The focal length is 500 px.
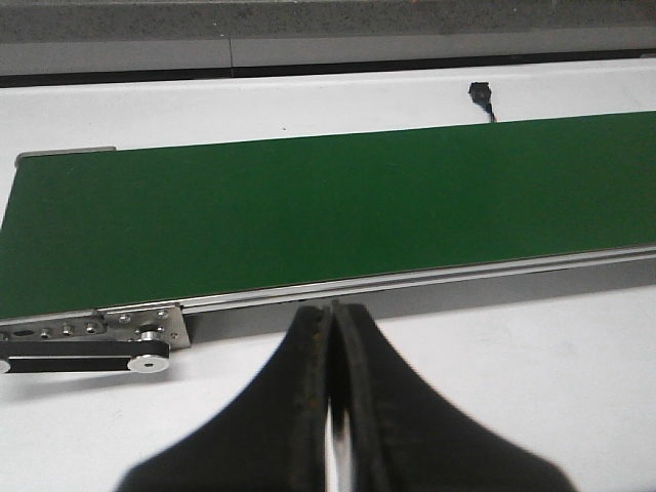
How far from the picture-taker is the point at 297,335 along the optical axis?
0.327 feet

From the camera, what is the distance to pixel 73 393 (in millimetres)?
368

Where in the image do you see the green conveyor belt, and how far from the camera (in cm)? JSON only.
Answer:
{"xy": [328, 215], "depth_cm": 39.5}

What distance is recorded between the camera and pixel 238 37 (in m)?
0.557

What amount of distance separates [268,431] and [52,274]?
1.102ft

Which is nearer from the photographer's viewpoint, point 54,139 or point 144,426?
point 144,426

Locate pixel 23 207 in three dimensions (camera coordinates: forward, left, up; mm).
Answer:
(382, 230, 12)

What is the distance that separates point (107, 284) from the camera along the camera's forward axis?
346 mm

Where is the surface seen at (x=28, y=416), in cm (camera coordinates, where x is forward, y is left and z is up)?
(35.6, 21.1, -13.6)

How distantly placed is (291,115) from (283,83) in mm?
56

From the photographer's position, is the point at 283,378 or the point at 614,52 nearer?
the point at 283,378

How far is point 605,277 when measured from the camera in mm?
458

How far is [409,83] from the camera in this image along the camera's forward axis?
2.003ft

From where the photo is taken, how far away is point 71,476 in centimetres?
33.5

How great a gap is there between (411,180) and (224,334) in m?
0.198

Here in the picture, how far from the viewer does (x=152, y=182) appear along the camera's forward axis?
1.326 ft

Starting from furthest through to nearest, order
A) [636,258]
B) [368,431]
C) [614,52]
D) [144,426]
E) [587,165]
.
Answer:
[614,52]
[587,165]
[636,258]
[144,426]
[368,431]

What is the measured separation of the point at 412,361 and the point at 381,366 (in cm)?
33.0
